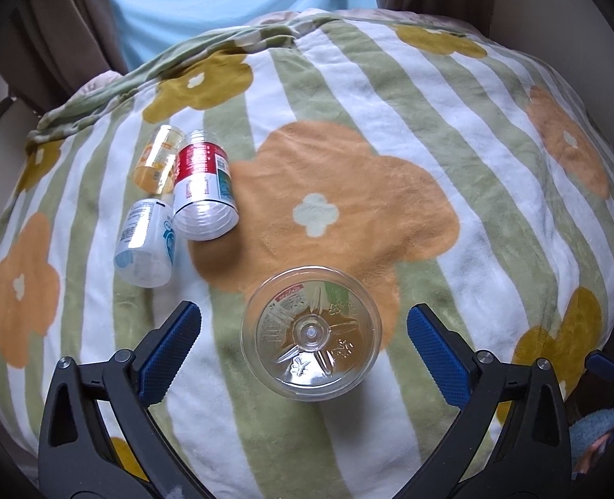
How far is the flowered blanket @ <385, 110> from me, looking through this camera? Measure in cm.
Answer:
Its depth is about 30.2 cm.
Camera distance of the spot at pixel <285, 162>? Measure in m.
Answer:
About 0.282 m.
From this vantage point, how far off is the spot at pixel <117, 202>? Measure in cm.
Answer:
Looks like 28.9 cm.
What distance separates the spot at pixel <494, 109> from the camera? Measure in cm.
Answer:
About 28.0 cm from the camera.
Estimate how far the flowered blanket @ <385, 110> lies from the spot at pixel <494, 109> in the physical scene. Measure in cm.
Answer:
About 21.4 cm apart.
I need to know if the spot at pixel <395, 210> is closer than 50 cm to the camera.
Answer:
Yes
